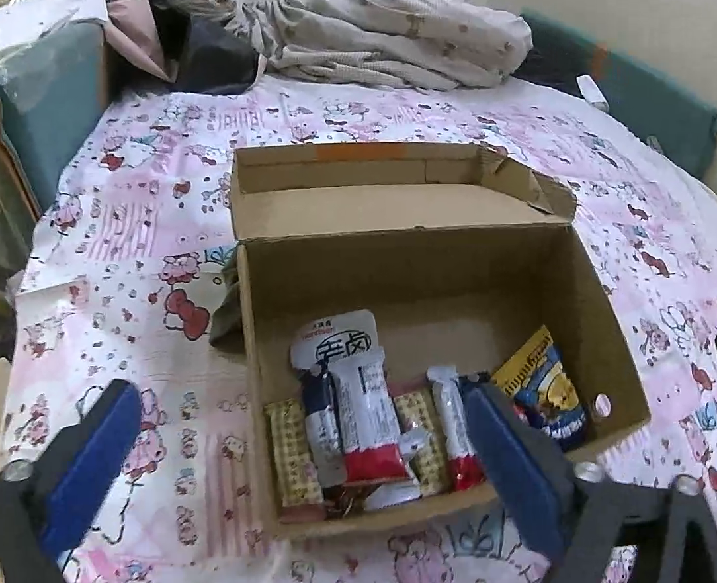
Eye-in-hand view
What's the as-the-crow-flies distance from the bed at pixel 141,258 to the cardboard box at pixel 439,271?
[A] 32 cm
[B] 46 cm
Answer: [A]
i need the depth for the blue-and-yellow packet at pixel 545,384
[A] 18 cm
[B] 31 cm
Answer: [B]
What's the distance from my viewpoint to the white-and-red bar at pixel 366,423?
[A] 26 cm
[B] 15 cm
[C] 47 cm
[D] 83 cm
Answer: [A]
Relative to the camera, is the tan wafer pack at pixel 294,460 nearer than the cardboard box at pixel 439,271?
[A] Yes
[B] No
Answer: [A]
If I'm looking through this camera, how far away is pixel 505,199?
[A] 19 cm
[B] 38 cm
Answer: [B]
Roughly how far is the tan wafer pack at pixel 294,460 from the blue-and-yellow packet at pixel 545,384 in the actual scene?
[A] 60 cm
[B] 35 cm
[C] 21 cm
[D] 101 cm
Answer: [C]
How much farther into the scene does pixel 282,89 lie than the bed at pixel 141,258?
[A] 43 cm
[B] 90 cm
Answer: [A]
